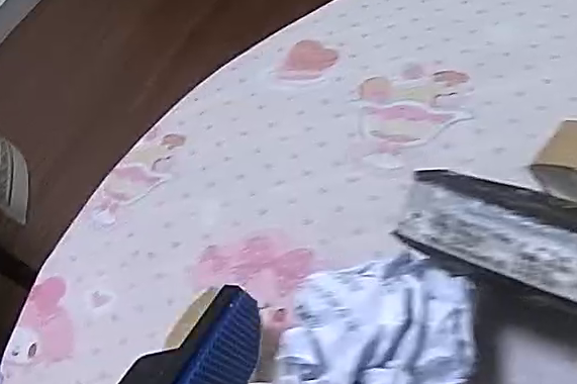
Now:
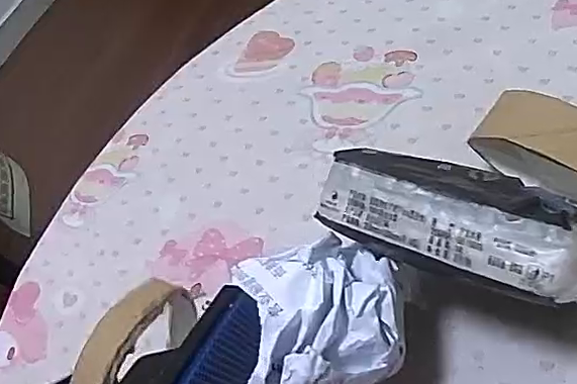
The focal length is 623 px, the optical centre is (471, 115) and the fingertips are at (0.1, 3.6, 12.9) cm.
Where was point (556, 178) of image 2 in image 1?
out of view
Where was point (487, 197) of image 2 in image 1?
[572, 223]
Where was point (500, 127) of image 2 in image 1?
[563, 156]
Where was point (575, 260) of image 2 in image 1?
out of view
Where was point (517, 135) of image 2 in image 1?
out of view
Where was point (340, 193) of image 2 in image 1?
[422, 213]
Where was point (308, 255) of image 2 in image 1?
[382, 270]
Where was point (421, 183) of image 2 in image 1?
[508, 207]
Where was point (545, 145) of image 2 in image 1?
out of view
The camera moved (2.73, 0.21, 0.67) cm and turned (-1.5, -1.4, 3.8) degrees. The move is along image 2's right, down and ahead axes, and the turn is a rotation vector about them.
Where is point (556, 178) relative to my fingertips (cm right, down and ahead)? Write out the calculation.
In image 1: out of view, so can't triangulate
Depth ≈ 19.0 cm
Right of the camera = (x - centre x) · depth / focal length = (556 - 471) · 19.0 / 623 = 2.6 cm
Down from the camera = (y - centre y) · depth / focal length = (178 - 115) · 19.0 / 623 = 1.9 cm
From the fingertips = (right, down, depth) - fingertips = (2.6, 1.9, 19.0) - (0.1, 3.6, 12.9) = (2.5, -1.7, 6.1) cm
Between the fingers? no
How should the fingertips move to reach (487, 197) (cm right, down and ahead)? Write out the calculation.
In image 1: (572, 223)
Lens distortion: small
With the camera's turn undone = (572, 223) rotated by (1.5, 1.4, -3.8) degrees = (594, 199)
Shift in x = 594 - 487 = 107 px
Pixels from centre = 594 - 471 = 123 px
Depth = (focal length · move right - pixels from centre · move ahead) / shift = (623 · 2.73 - 123 · 0.67) / 107 = (1700.79 - 82.41) / 107 = 1618.38 / 107 = 15.1 cm
Right of the camera = (x - centre x) · depth / focal length = (487 - 471) · 15.1 / 623 = 0.4 cm
Down from the camera = (y - centre y) · depth / focal length = (197 - 115) · 15.1 / 623 = 2.0 cm
From the fingertips = (right, down, depth) - fingertips = (0.4, 2.0, 15.1) - (0.1, 3.6, 12.9) = (0.3, -1.6, 2.2) cm
Between the fingers? no
